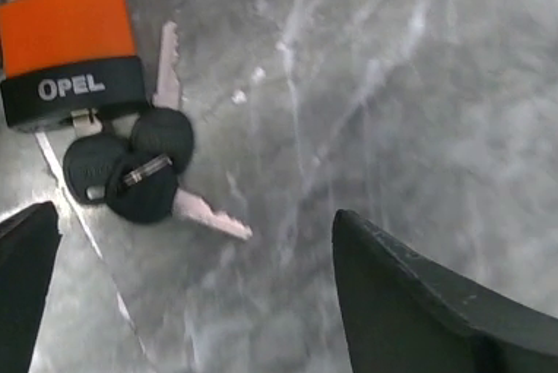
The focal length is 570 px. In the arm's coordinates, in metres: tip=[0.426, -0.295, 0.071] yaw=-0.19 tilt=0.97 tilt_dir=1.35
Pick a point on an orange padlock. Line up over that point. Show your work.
Orange padlock: at (69, 60)
Going straight down, the gripper lands at: (194, 215)
Gap right in the image ≈ -0.041 m
Gap up in the image ≈ 0.049 m
Image right, in the arm's axes = (cos(yaw), sin(yaw)) = (cos(-0.19), sin(-0.19)) = (0.982, -0.189)
Image up, in the arm's axes = (-sin(yaw), cos(yaw)) = (0.189, 0.982)
Move = gap right × image right + gap up × image up = -0.041 × (0.982, -0.189) + 0.049 × (0.189, 0.982) = (-0.031, 0.056) m
Goal = tip + move = (0.426, -0.295) + (-0.031, 0.056) = (0.395, -0.239) m
Distance to move = √((-0.031)² + 0.056²) = 0.064 m
Lined up before the move (within 0.02 m)? 0.064 ≥ 0.02, so no
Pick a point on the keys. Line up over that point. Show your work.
Keys: at (135, 171)
Going straight down, the gripper lands at: (194, 215)
Gap right in the image ≈ -0.020 m
Gap up in the image ≈ 0.014 m
Image right, in the arm's axes = (cos(yaw), sin(yaw)) = (cos(-0.19), sin(-0.19)) = (0.982, -0.189)
Image up, in the arm's axes = (-sin(yaw), cos(yaw)) = (0.189, 0.982)
Move = gap right × image right + gap up × image up = -0.020 × (0.982, -0.189) + 0.014 × (0.189, 0.982) = (-0.017, 0.018) m
Goal = tip + move = (0.426, -0.295) + (-0.017, 0.018) = (0.409, -0.277) m
Distance to move = √((-0.017)² + 0.018²) = 0.025 m
Lined up before the move (within 0.02 m)? 0.025 ≥ 0.02, so no
